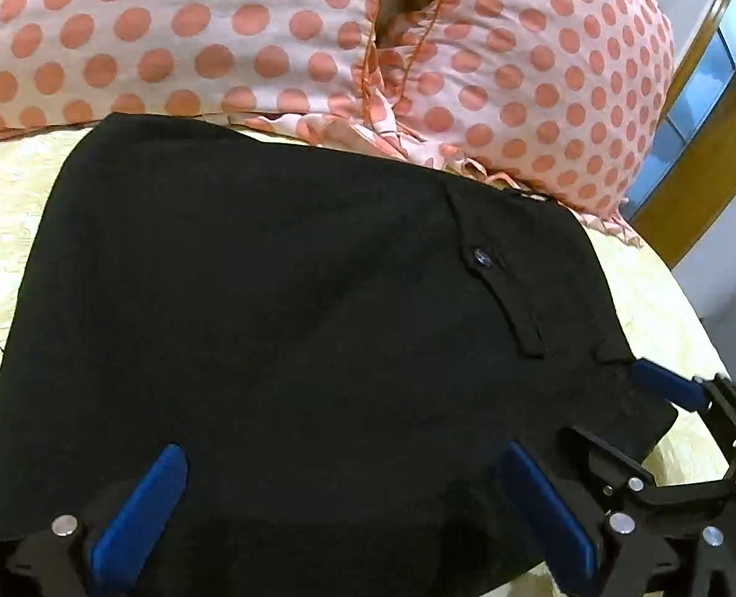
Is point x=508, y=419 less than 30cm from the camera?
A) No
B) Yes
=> B
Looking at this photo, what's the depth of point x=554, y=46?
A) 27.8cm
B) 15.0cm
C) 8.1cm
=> A
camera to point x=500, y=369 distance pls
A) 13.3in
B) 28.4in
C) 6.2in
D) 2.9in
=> C
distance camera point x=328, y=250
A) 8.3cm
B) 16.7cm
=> B
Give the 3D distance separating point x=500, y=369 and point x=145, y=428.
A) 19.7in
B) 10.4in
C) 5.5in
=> C
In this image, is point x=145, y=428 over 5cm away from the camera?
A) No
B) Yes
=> B
